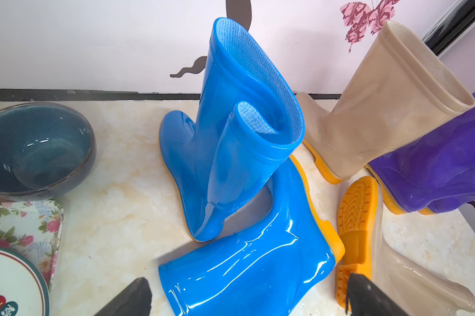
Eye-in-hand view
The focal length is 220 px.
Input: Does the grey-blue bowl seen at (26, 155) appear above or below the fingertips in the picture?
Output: The grey-blue bowl seen at (26, 155) appears above the fingertips in the picture.
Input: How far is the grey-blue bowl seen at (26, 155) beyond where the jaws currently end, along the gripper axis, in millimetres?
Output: That'd be 232 mm.
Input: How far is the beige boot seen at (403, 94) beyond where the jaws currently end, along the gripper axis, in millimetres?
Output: That'd be 261 mm.
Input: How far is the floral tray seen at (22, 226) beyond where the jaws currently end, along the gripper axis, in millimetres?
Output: That'd be 167 mm.
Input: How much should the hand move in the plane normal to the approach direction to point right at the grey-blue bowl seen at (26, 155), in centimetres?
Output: The alignment correction needed for the grey-blue bowl seen at (26, 155) in the gripper's own frame is 32.8 cm left and 4.1 cm down.
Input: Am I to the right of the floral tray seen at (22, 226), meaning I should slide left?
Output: yes
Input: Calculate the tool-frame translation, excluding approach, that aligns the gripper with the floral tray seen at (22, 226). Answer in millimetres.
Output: The in-plane displacement from the gripper axis to the floral tray seen at (22, 226) amounts to 307 mm left and 112 mm down.
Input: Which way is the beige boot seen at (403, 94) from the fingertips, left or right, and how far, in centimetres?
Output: My estimate is 22.7 cm right.
